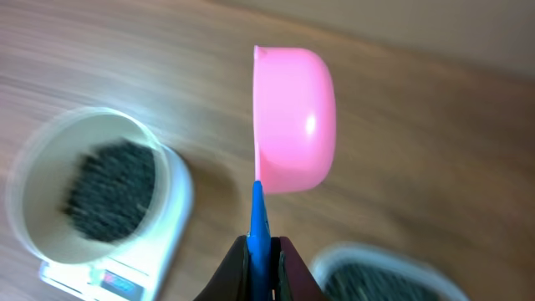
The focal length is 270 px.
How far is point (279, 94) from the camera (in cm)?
10.5
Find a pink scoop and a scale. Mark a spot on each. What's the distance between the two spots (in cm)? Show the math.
Pink scoop: at (294, 105), depth ≈ 10.5 cm
Scale: at (125, 276), depth ≈ 34.0 cm
Difference across the image ≈ 25.8 cm
Depth difference = 34.0 - 10.5 = 23.5 cm
Straight-line distance = √(difference across the image² + depth difference²) = √(25.8² + 23.5²) = 34.9 cm
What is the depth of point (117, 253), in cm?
29.4
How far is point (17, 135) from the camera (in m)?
0.42
